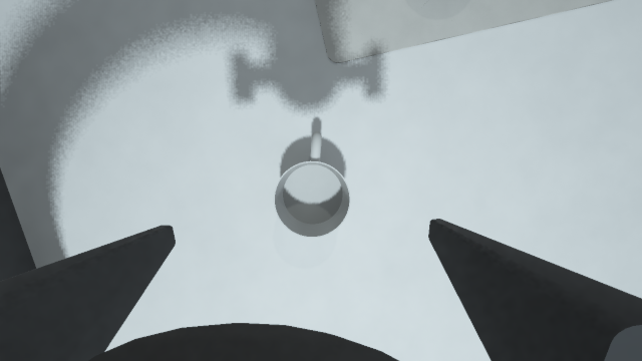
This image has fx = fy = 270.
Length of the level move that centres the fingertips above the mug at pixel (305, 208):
4 mm
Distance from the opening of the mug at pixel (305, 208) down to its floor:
55 mm
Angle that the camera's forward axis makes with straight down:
3 degrees
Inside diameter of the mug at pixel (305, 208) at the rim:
70 mm
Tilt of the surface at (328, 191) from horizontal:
0 degrees
